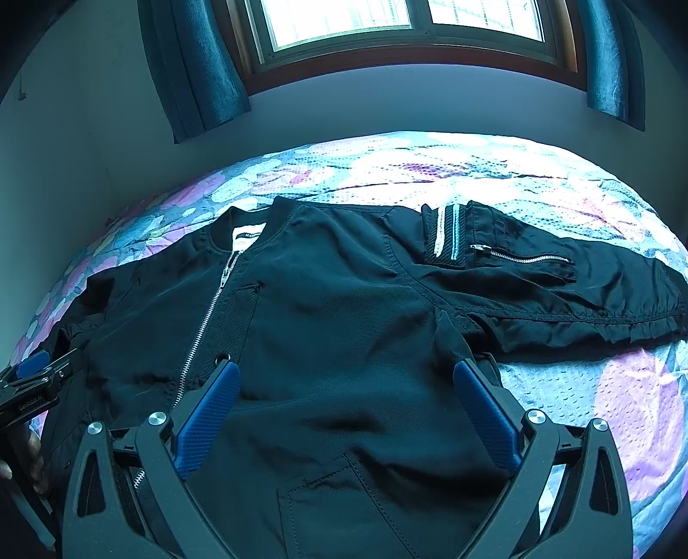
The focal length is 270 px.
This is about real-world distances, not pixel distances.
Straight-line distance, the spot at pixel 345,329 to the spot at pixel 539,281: 17.6cm.
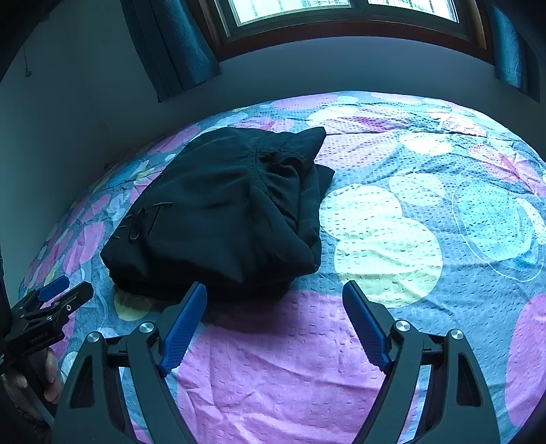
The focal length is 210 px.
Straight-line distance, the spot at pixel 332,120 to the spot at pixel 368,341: 41.9cm.
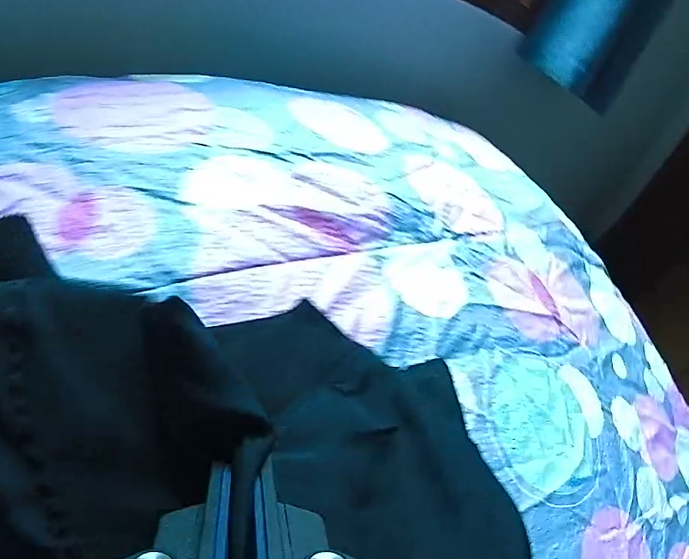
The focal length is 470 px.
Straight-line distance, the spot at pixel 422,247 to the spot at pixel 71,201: 34.6cm.
